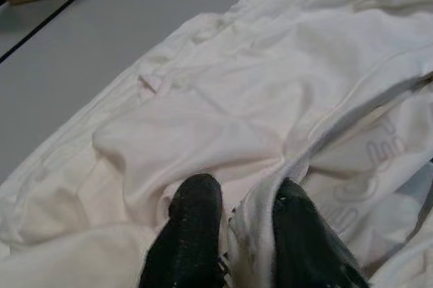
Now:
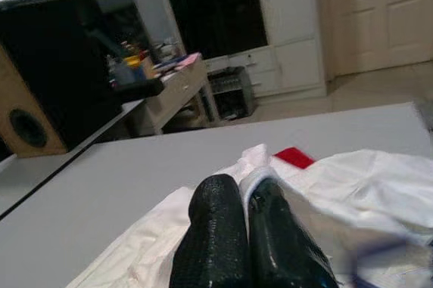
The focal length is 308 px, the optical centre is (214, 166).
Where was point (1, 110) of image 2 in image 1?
out of view
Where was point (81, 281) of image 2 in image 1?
[86, 112]
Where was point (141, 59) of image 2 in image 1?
out of view
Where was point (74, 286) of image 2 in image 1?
[79, 117]
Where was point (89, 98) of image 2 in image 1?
out of view
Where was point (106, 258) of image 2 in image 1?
[112, 90]
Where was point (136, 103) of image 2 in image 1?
out of view
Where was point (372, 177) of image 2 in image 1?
out of view
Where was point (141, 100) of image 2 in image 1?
out of view
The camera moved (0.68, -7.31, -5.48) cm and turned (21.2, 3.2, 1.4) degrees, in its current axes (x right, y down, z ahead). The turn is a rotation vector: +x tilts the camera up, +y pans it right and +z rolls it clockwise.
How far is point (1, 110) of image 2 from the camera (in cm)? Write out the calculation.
Match in image 1: out of view, so can't triangulate
Depth ≈ 81.4 cm
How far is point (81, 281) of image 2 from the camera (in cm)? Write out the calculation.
Match in image 1: (86, 112)
Lens distortion: small
With the camera's turn undone = (86, 112) rotated by (-21.2, -3.2, -1.4) degrees = (64, 231)
Shift in y = 231 − 281 = -50 px
Pixels from centre = 231 − 166 = 65 px
Depth = (focal length × move down − pixels from centre × move ahead) / shift = (308 × (-7.31) − 65 × (-5.48)) / (-50) = (-2251.48 − (-356.2)) / (-50) = -1895.28 / (-50) = 37.9 cm
